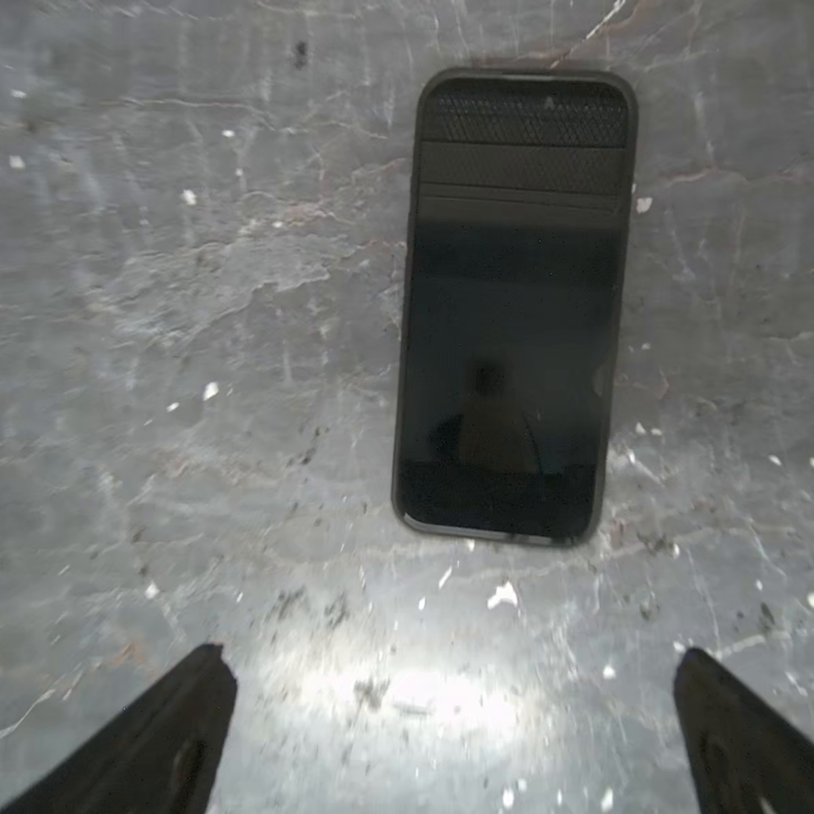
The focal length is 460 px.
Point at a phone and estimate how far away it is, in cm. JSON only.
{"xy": [523, 154], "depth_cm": 15.8}
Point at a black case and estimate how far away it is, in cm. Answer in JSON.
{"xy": [550, 184], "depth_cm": 15.8}
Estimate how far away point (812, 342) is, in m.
0.156
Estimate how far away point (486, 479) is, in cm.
16.4
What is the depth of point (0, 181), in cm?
17.5
